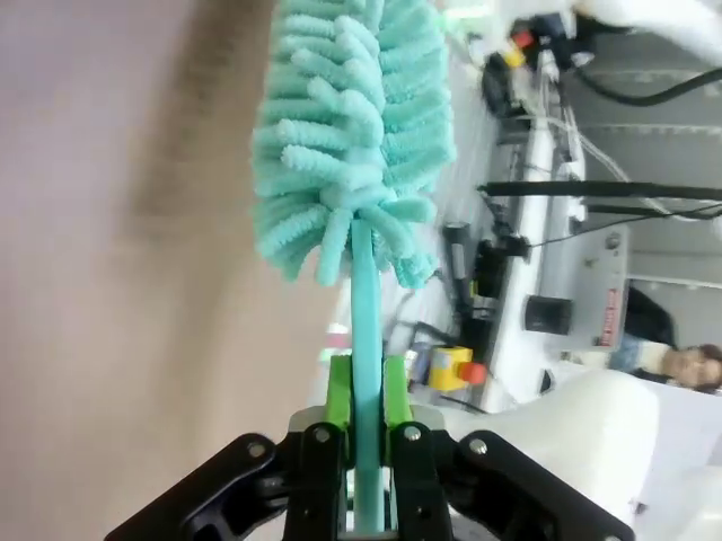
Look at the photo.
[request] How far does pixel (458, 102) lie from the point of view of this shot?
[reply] around 75 centimetres
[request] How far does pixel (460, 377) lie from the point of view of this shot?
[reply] around 69 centimetres
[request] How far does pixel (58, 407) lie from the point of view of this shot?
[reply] around 17 centimetres
